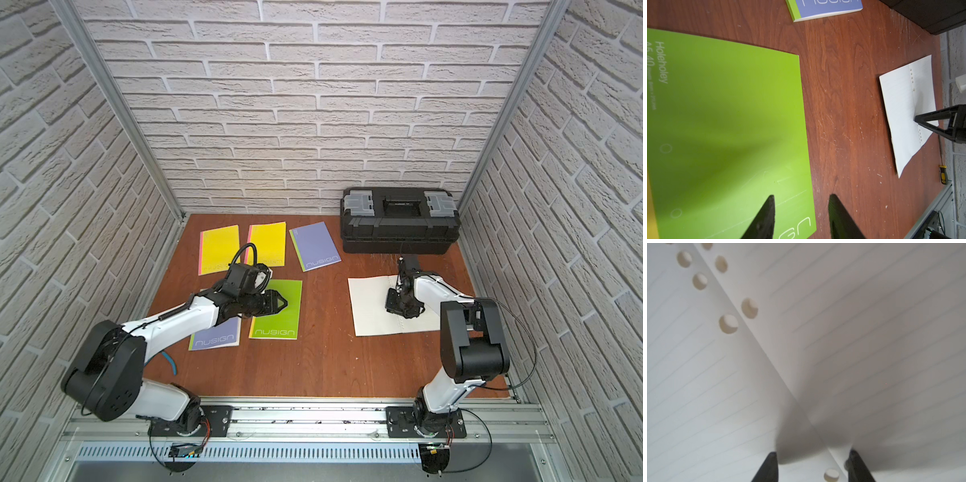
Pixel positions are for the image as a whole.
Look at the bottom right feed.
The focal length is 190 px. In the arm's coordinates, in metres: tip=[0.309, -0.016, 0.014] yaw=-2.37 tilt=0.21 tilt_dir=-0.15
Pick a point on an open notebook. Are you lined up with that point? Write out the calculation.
Open notebook: pixel (934, 306)
Spot straight below the gripper: (819, 460)
Error right in the picture ≈ 0.041 m
Error up in the picture ≈ 0.073 m
Picture right, in the arm's axes = (cos(yaw), sin(yaw)) = (cos(-2.37), sin(-2.37)) = (-0.717, -0.697)
Picture up, in the arm's axes = (-sin(yaw), cos(yaw)) = (0.697, -0.717)
Move = error right * picture right + error up * picture up = 0.041 * (-0.717, -0.697) + 0.073 * (0.697, -0.717) = (0.021, -0.081) m
Target = tip + move = (0.309, -0.016) + (0.021, -0.081) = (0.330, -0.097) m
Length of the move = sqrt(0.021^2 + (-0.081)^2) = 0.084 m
Lined up (within 0.02 m)? 0.084 >= 0.02, so no
